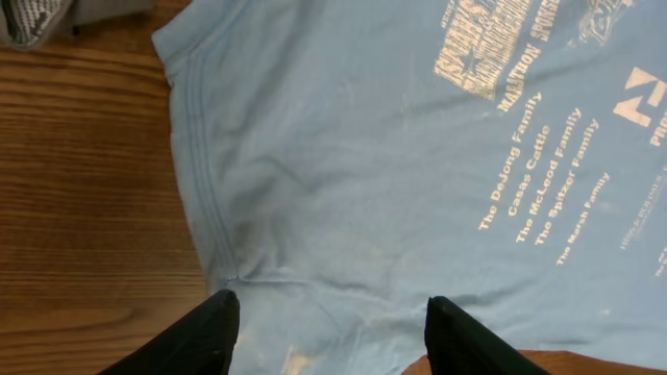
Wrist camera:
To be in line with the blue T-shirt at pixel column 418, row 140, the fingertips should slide 5.9 cm right.
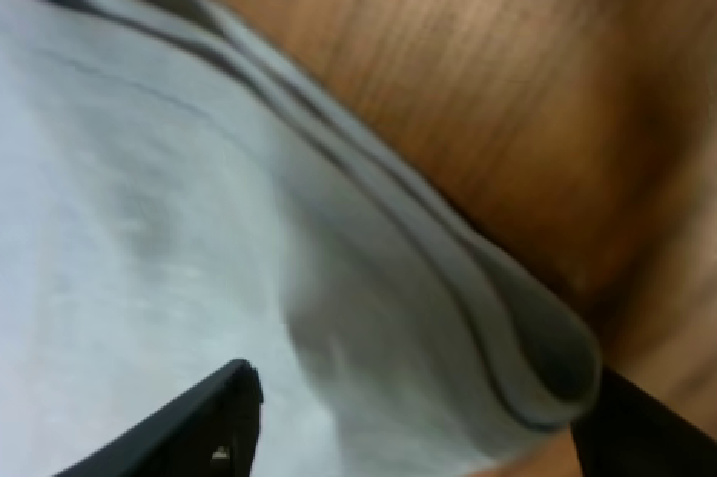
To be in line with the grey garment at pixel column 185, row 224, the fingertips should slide 4.9 cm left.
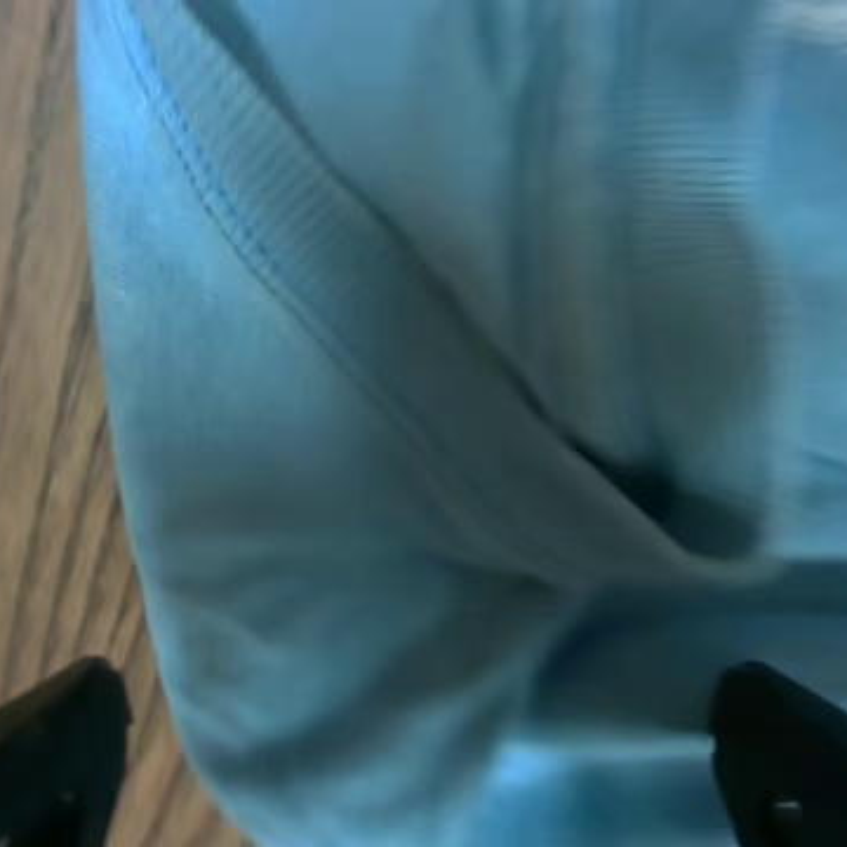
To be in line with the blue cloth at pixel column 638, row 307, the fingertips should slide 2.8 cm right.
